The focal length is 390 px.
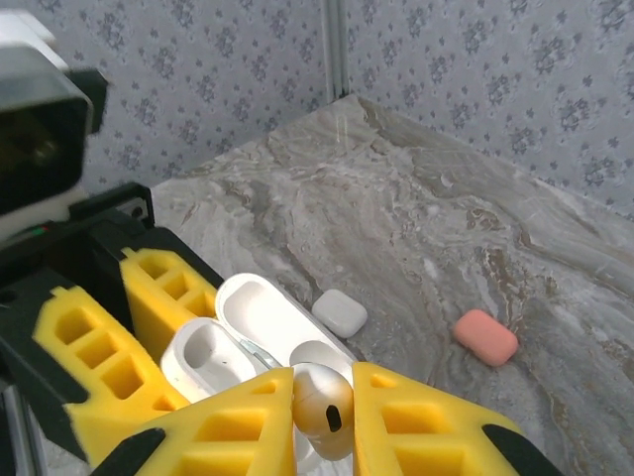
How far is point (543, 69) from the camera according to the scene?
524mm

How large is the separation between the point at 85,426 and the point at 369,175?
1.857 ft

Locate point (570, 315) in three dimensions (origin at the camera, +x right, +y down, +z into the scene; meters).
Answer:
(0.276, 0.086, 0.421)

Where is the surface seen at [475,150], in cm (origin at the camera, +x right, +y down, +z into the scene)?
(26.7, -14.8, 65.6)

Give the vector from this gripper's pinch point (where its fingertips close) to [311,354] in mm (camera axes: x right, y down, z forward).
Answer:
(-3, 3, 33)

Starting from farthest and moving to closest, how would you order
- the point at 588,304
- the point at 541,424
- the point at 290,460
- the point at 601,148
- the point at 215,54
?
the point at 215,54, the point at 601,148, the point at 588,304, the point at 541,424, the point at 290,460

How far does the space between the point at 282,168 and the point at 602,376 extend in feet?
1.695

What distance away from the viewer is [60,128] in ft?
0.369

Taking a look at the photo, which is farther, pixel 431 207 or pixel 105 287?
pixel 431 207

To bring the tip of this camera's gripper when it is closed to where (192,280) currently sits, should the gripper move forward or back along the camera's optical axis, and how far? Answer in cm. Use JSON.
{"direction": "forward", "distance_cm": 5.5}

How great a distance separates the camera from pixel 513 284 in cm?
45.7

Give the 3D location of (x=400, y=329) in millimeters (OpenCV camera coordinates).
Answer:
(91, 102, 430)

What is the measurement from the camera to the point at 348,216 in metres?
0.567

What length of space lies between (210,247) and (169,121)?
0.288 meters

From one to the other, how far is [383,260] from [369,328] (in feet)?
0.340

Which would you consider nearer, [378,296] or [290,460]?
[290,460]

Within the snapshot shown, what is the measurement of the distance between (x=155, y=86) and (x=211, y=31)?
135mm

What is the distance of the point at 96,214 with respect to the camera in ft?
0.518

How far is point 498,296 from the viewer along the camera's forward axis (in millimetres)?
447

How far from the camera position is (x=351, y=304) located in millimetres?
438

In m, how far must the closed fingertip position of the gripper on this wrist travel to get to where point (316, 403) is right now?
0.010

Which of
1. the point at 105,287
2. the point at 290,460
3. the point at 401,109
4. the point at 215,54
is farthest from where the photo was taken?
the point at 401,109

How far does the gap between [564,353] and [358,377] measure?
1.323ft

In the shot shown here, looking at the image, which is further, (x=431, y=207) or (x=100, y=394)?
(x=431, y=207)

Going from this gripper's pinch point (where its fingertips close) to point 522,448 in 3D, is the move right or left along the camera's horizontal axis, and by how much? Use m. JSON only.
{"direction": "right", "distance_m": 0.029}

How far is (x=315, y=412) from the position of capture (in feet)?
0.275

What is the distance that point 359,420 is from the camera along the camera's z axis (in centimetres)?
6.6
